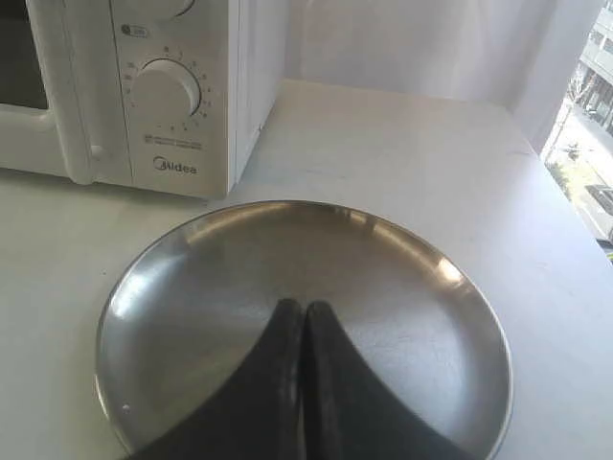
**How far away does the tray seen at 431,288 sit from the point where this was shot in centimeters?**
35 centimetres

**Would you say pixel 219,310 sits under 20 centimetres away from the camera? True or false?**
false

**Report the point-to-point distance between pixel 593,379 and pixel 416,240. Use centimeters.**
15 centimetres

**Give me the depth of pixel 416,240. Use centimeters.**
39 centimetres

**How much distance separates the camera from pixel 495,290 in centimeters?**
37 centimetres

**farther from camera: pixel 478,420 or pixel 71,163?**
pixel 71,163

